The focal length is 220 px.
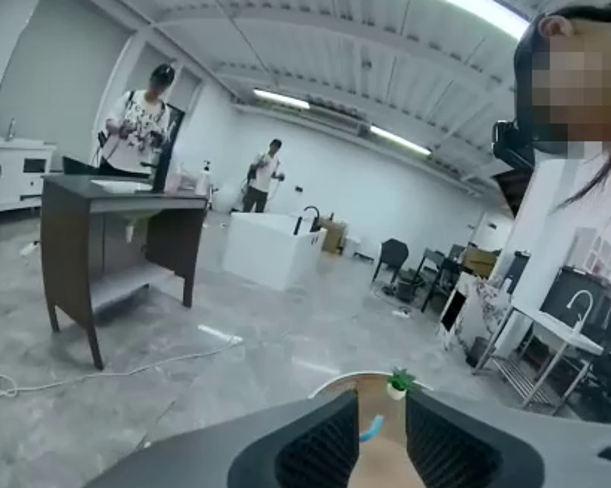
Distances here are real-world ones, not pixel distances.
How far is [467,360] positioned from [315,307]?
154.5 cm

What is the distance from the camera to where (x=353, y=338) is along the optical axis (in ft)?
5.26

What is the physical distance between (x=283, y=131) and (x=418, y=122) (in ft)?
9.44

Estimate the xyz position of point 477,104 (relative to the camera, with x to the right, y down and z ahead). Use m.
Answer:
(1.871, -1.792, 2.015)

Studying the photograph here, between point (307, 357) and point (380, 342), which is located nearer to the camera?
point (307, 357)

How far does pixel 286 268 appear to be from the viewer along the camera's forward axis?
208.0cm

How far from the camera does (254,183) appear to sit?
12.533 ft

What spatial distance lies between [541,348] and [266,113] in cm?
587.6

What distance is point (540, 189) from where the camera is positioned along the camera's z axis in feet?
5.93

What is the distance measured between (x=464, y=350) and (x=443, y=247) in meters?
3.32

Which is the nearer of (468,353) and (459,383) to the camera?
(459,383)

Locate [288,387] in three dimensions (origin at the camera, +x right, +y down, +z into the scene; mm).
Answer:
(-122, 706, 1012)

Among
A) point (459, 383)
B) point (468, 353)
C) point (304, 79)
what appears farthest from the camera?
point (304, 79)

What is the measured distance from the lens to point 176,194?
1140mm

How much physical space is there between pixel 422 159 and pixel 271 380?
478.3 cm

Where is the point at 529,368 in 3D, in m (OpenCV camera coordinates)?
(1.815, 1.007, 1.065)

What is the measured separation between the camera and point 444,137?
290.3cm

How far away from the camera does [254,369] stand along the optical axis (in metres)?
1.08

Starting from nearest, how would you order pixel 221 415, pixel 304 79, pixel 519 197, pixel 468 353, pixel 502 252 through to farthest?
pixel 221 415, pixel 468 353, pixel 502 252, pixel 519 197, pixel 304 79

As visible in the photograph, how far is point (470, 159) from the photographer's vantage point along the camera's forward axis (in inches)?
119.93

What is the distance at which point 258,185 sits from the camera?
381.0 centimetres

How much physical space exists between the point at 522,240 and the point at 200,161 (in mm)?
5738

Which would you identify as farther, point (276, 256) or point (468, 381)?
point (276, 256)
